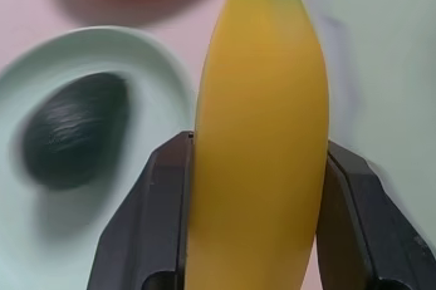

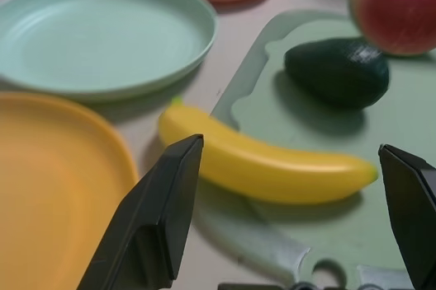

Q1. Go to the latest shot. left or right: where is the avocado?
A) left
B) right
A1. B

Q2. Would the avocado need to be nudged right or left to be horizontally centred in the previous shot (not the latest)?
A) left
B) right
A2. B

